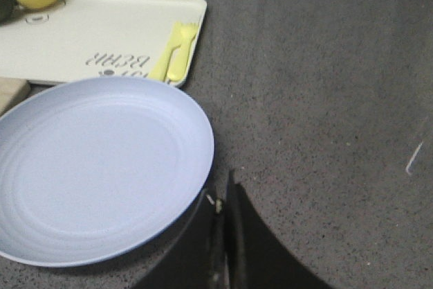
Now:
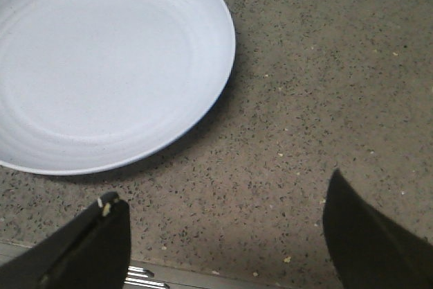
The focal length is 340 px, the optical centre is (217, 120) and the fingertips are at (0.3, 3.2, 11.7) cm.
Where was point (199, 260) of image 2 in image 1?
out of view
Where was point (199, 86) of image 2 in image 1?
[185, 180]
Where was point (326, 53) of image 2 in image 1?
[291, 146]
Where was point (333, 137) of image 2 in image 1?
[303, 217]
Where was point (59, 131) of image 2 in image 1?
[64, 228]
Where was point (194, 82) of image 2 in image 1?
[181, 177]
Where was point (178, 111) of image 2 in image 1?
[168, 203]
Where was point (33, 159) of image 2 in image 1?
[41, 254]
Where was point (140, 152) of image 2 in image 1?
[135, 241]
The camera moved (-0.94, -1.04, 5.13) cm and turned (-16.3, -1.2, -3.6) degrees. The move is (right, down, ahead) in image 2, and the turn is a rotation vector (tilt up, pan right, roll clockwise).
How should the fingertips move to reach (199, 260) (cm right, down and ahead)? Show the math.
In image 1: out of view, so can't triangulate
Depth by eye ~ 21.5 cm
Right of the camera = (x - centre x) * depth / focal length = (199 - 217) * 21.5 / 340 = -1.1 cm
Down from the camera = (y - centre y) * depth / focal length = (260 - 120) * 21.5 / 340 = 8.9 cm
From the fingertips = (right, down, depth) - fingertips = (-1.1, 8.9, 21.5) - (0.3, 3.2, 11.7) = (-1.4, 5.7, 9.8) cm
If I closed now, would that point be between the fingertips? no
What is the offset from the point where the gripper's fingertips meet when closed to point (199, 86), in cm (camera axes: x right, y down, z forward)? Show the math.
In image 1: (185, 180)
Lens distortion: small
Corrected for the turn = (185, 180) rotated by (16.3, 1.2, 3.6) degrees = (192, 81)
Shift in x = 192 - 199 = -7 px, too small to triangulate
Depth by eye ~ 27.0 cm
Right of the camera = (x - centre x) * depth / focal length = (199 - 217) * 27.0 / 340 = -1.4 cm
Down from the camera = (y - centre y) * depth / focal length = (86 - 120) * 27.0 / 340 = -2.7 cm
From the fingertips = (right, down, depth) - fingertips = (-1.4, -2.7, 27.0) - (0.3, 3.2, 11.7) = (-1.7, -5.9, 15.3) cm
If I closed now, would that point be between the fingertips? no
